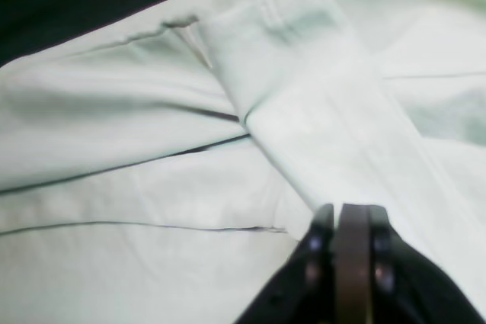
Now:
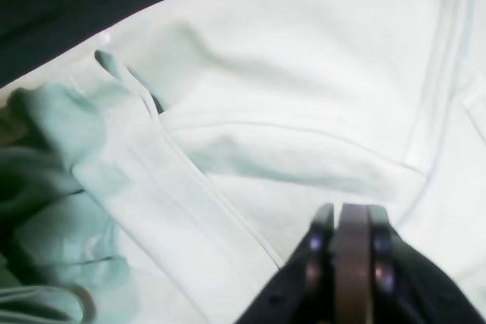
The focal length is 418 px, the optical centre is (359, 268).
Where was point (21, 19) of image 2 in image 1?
[19, 14]
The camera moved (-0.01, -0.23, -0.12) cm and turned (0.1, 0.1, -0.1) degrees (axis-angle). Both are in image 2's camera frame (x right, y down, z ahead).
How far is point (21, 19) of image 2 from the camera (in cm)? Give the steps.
Match in image 1: (19, 14)
Lens distortion: too large to triangulate
Depth ≈ 25.8 cm
